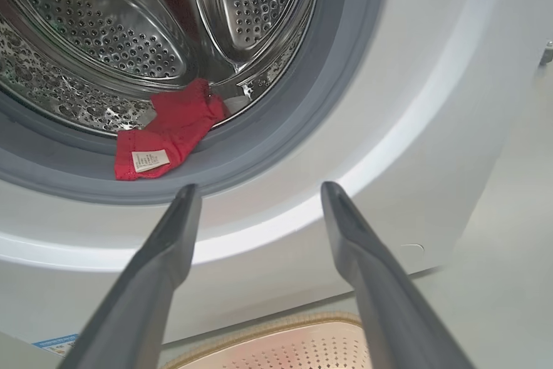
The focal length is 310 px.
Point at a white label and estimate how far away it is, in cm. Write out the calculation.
Position in the image: (148, 160)
Edge pixels: (133, 162), (167, 156)
Span in pixels = √((167 − 133)² + (162 − 156)²) = 35 px
Actual span ≈ 3.1 cm
Distance from the camera = focal length × actual span / span in pixels = 310 × 3.1 / 35 = 27.5 cm
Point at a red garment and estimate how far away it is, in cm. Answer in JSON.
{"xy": [190, 109], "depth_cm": 37.1}
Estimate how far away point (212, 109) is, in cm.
37.2
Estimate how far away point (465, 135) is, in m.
0.252
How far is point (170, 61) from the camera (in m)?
0.540
